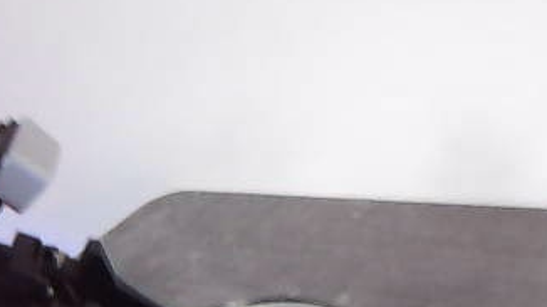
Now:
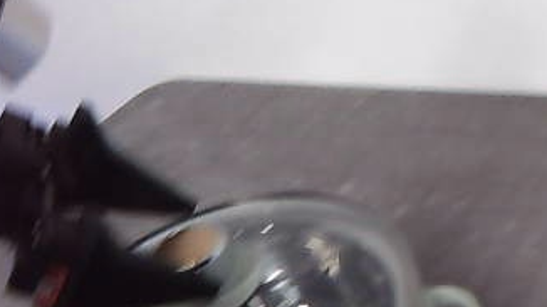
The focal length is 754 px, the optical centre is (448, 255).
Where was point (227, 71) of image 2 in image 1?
[230, 183]
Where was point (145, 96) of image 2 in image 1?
[149, 207]
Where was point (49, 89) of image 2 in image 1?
[57, 198]
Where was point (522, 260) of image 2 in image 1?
out of view
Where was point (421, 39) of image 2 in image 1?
[417, 155]
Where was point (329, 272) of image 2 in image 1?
out of view
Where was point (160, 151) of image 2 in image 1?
[162, 261]
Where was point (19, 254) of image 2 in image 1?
out of view
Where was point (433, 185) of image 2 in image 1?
[427, 296]
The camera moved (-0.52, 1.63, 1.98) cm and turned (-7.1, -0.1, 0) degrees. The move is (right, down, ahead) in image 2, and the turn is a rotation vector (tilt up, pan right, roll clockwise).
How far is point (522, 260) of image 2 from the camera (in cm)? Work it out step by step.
Match in image 1: out of view, so can't triangulate
Depth ~ 65.4 cm
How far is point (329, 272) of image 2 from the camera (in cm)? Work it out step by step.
Match in image 1: out of view, so can't triangulate
Depth ~ 53.3 cm
